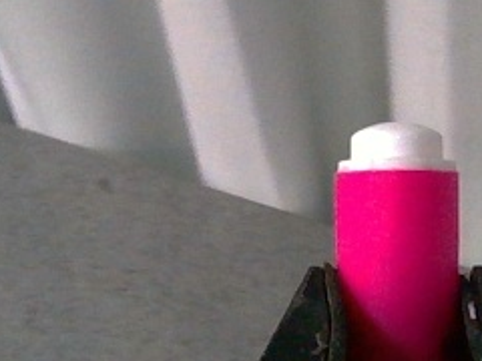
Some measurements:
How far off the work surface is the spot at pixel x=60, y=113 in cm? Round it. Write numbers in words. three centimetres
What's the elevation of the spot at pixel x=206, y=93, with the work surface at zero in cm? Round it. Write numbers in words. seven centimetres
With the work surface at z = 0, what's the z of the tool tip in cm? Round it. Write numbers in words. twenty-five centimetres
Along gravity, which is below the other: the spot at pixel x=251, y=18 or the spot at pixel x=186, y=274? the spot at pixel x=186, y=274
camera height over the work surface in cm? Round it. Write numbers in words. thirty-three centimetres
